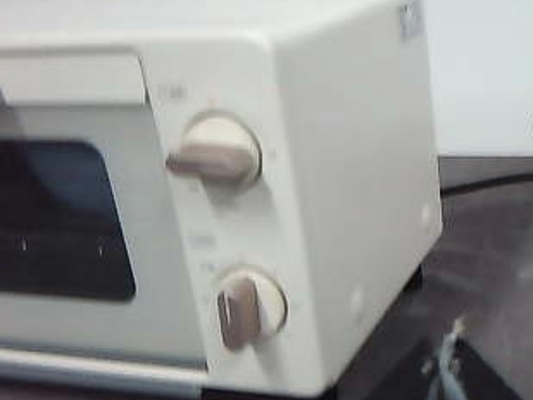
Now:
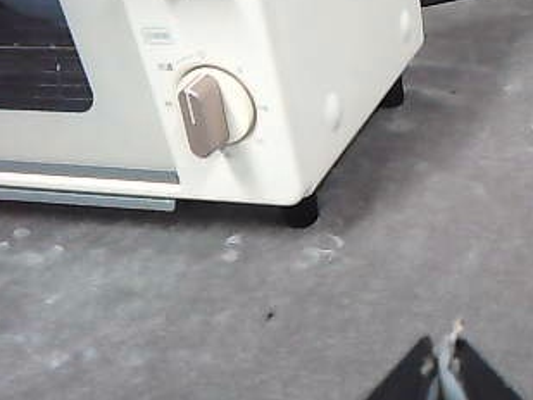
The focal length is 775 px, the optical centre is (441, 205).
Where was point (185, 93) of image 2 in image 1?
[224, 294]
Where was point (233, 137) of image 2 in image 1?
[264, 332]
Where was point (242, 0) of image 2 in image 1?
[282, 213]
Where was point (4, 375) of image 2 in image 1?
out of view
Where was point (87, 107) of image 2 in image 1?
[129, 300]
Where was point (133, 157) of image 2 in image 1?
[167, 347]
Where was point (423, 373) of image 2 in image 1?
on the gripper
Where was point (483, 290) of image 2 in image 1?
out of view
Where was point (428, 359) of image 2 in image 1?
on the gripper
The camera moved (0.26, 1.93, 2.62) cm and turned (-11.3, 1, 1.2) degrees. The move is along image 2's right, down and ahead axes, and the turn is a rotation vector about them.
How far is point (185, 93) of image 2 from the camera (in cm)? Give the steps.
In image 1: (224, 294)
Lens distortion: small
With the camera's turn undone = (224, 294) rotated by (11.3, -1, -1.2) degrees = (210, 145)
Shift in y = 145 - 93 = 52 px
Pixels from centre = 145 - 205 = -60 px
Depth = (focal length * move down - pixels from centre * move ahead) / shift = (775 * 1.93 - (-60) * 2.62) / 52 = (1495.75 - (-157.2)) / 52 = 1652.95 / 52 = 31.8 cm
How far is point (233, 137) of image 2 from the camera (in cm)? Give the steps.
In image 1: (264, 332)
Lens distortion: small
With the camera's turn undone = (264, 332) rotated by (11.3, -1, -1.2) degrees = (253, 182)
Shift in y = 182 - 137 = 45 px
Pixels from centre = 182 - 205 = -23 px
Depth = (focal length * move down - pixels from centre * move ahead) / shift = (775 * 1.93 - (-23) * 2.62) / 45 = (1495.75 - (-60.26)) / 45 = 1556.01 / 45 = 34.6 cm
